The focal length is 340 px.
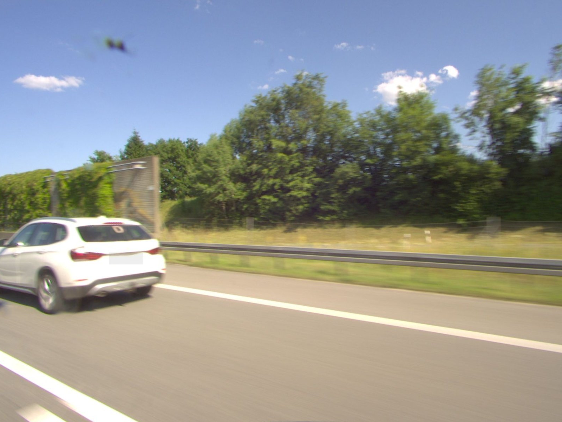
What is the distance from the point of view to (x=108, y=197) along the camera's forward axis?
60.0 ft

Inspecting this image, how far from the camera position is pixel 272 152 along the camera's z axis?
4346 cm

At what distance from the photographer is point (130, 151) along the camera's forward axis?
6456 cm

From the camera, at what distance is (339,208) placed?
36.2 m

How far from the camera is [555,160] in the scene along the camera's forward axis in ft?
83.8

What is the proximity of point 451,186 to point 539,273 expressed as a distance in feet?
83.3

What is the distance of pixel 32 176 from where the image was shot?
2331 centimetres

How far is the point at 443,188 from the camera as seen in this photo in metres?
29.8

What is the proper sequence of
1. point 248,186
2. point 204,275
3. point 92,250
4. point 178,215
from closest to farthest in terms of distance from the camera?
point 92,250 → point 204,275 → point 248,186 → point 178,215

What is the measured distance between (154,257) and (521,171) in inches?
1321

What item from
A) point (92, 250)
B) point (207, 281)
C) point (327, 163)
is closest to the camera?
point (92, 250)

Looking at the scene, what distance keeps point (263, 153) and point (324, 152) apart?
7.33 meters

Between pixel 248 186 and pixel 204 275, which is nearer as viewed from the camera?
pixel 204 275

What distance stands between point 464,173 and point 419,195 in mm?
4043

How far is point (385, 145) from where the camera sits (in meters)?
33.5

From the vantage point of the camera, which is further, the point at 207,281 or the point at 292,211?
the point at 292,211

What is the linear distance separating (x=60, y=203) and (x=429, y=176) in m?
28.5

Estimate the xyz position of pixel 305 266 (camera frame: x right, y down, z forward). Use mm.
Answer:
(737, 1583, 10208)

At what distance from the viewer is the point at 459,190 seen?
2856 centimetres

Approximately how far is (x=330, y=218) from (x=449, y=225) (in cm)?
1176

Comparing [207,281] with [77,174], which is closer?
[207,281]

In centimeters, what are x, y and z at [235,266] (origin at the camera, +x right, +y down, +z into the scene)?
(-140, 165, 1085)

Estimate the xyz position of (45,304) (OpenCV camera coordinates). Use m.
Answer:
(-4.20, 1.60, 6.41)
